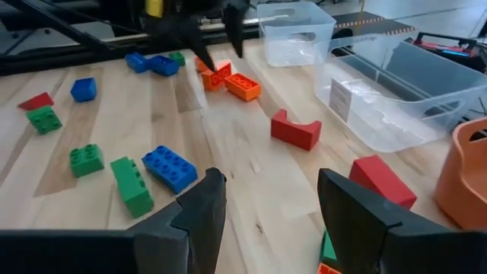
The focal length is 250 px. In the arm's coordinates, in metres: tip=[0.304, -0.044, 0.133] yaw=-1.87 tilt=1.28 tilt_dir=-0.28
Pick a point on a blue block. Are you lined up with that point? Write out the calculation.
Blue block: at (166, 166)
Where the gripper would land if it went straight down: below the picture
Error right in the picture ≈ -0.110 m
Error up in the picture ≈ 0.130 m
Picture right, in the arm's axes = (cos(yaw), sin(yaw)) = (cos(-1.87), sin(-1.87)) = (-0.295, -0.956)
Picture up, in the arm's axes = (-sin(yaw), cos(yaw)) = (0.956, -0.295)
Move = error right × picture right + error up × picture up = -0.110 × (-0.295, -0.956) + 0.130 × (0.956, -0.295) = (0.157, 0.067) m
Target = tip + move = (0.304, -0.044) + (0.157, 0.067) = (0.461, 0.023) m
Distance to move = √(0.157² + 0.067²) = 0.171 m
Lined up (within 0.02 m)? 0.171 ≥ 0.02, so no
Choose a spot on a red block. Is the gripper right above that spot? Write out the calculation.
Red block: at (373, 174)
Where the gripper would land if it went straight down: below the picture
Error right in the picture ≈ 0.112 m
Error up in the picture ≈ 0.102 m
Picture right, in the arm's axes = (cos(yaw), sin(yaw)) = (cos(-1.87), sin(-1.87)) = (-0.295, -0.956)
Picture up, in the arm's axes = (-sin(yaw), cos(yaw)) = (0.956, -0.295)
Move = error right × picture right + error up × picture up = 0.112 × (-0.295, -0.956) + 0.102 × (0.956, -0.295) = (0.064, -0.137) m
Target = tip + move = (0.304, -0.044) + (0.064, -0.137) = (0.368, -0.181) m
Distance to move = √(0.064² + (-0.137)²) = 0.151 m
Lined up (within 0.02 m)? 0.151 ≥ 0.02, so no
